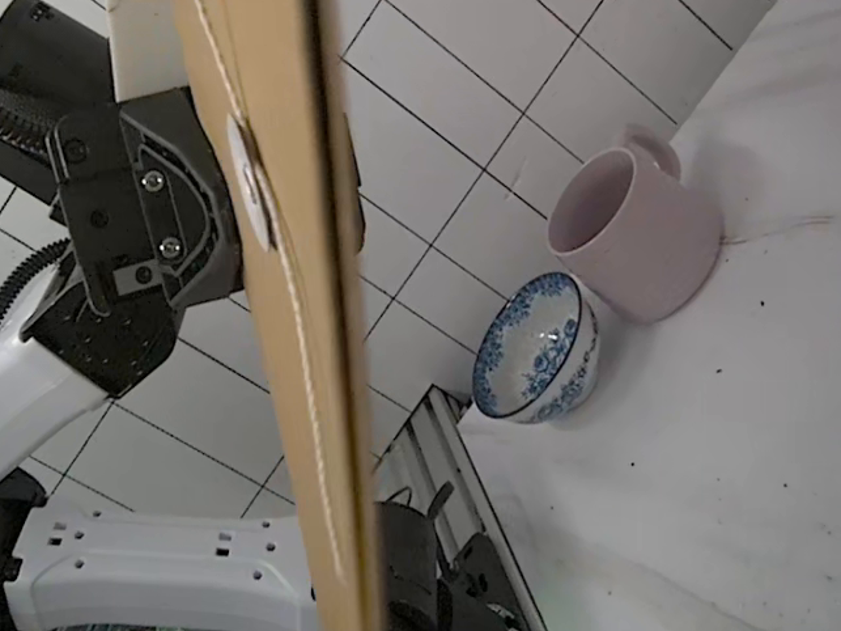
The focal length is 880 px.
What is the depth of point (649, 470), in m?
0.587
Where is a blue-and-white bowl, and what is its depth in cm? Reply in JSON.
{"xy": [546, 341], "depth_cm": 72.4}
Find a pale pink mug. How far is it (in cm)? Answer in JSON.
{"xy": [633, 225], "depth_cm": 62.5}
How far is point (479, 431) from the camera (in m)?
0.783
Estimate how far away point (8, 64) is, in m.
0.362
